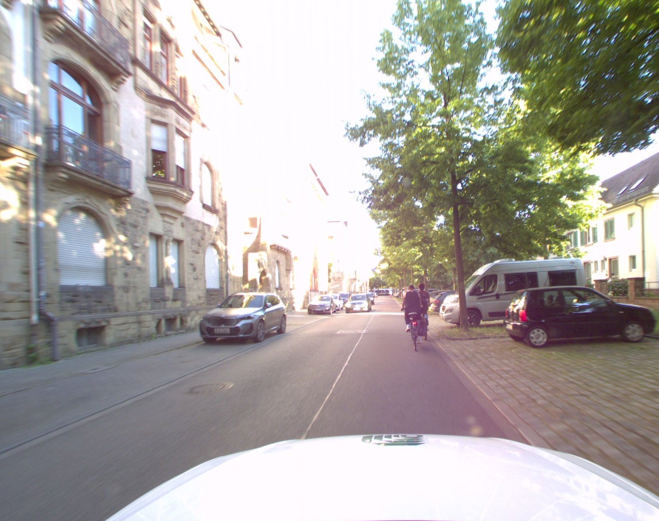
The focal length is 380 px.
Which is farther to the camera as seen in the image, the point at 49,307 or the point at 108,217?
the point at 108,217

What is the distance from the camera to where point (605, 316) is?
316 inches

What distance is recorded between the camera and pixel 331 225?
69.9 m

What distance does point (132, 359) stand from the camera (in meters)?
9.70

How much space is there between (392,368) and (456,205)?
6.69m

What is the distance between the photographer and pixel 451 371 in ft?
21.9

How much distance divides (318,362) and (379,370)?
160cm

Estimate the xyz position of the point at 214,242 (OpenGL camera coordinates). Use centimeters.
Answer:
(-522, 75, -1905)

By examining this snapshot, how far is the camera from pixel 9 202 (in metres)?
9.49

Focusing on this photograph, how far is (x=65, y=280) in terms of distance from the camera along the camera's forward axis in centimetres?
1094

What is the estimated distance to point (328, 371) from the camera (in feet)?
23.7

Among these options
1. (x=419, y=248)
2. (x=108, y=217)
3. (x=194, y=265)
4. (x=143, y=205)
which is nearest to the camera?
(x=108, y=217)

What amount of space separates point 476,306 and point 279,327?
763 centimetres

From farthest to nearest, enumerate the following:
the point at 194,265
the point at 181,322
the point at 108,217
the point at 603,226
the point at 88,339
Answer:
the point at 603,226
the point at 194,265
the point at 181,322
the point at 108,217
the point at 88,339

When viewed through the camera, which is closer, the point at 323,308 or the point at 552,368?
the point at 552,368

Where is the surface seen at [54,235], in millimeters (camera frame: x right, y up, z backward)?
(-6571, 536, -10501)

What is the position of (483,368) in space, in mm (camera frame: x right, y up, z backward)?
(2910, -2002, -6622)

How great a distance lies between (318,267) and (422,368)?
3844cm

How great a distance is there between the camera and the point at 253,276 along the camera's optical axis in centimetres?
2435

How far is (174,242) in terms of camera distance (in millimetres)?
16128

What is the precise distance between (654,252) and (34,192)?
27784 millimetres

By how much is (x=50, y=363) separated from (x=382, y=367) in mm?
7662

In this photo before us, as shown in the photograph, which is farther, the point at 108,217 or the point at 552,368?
the point at 108,217
